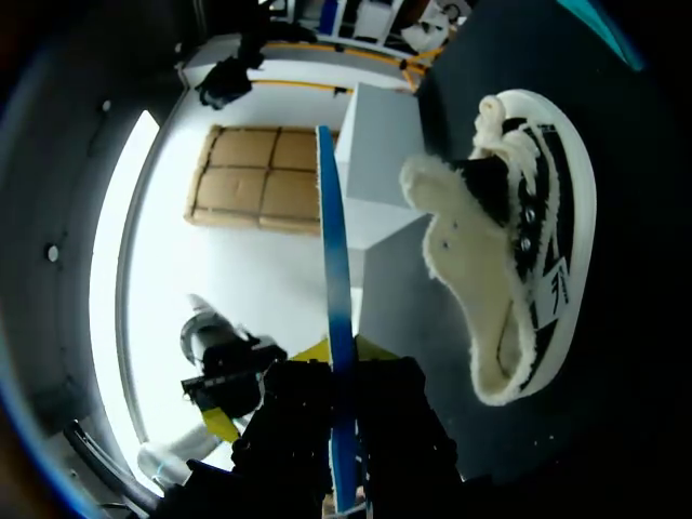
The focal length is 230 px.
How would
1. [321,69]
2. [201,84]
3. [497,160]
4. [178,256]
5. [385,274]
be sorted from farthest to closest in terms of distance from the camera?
[321,69], [178,256], [201,84], [385,274], [497,160]

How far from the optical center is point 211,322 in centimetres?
27.3

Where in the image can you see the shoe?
(519,249)

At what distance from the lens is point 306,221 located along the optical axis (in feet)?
4.701

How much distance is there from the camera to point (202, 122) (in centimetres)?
148.5

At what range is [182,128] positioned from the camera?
1.448 m

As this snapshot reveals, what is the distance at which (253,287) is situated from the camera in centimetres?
145.6

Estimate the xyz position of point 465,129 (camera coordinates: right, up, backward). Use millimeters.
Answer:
(169, 181, -256)

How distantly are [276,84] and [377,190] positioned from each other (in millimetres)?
2085

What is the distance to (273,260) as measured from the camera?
149.8cm

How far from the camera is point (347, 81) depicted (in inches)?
65.96

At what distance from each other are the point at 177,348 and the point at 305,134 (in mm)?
1869

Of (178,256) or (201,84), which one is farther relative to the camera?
(178,256)

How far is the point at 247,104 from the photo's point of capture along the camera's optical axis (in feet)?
5.137

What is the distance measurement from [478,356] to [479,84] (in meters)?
0.331

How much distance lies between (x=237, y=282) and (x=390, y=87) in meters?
2.144

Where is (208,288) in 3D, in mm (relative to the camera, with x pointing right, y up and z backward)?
(-962, -219, -1390)

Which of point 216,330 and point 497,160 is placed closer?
point 497,160

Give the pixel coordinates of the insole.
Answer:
(333, 271)
